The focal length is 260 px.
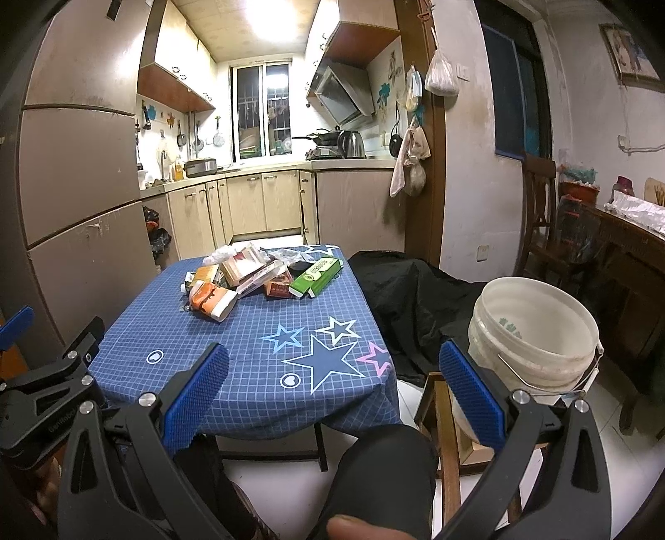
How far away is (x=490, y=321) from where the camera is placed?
32.0cm

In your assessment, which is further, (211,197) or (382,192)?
(211,197)

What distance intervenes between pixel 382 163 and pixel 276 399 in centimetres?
123.9

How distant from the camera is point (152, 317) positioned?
0.448m

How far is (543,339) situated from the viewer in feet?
1.306

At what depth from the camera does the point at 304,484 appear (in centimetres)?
54.1

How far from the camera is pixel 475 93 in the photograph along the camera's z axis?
89.5cm

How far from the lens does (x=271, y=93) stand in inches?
101.14

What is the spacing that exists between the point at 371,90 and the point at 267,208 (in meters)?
1.661

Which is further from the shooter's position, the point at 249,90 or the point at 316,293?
the point at 249,90

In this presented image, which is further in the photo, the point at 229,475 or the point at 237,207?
the point at 237,207

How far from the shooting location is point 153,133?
1.576 metres

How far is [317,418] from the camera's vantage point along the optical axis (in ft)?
0.986

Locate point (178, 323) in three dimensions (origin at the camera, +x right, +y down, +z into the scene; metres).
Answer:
(-0.317, 0.101, 0.433)

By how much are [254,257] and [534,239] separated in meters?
1.609

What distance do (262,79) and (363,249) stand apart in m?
2.769

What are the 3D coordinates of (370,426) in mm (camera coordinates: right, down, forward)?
(50, 224, 320)
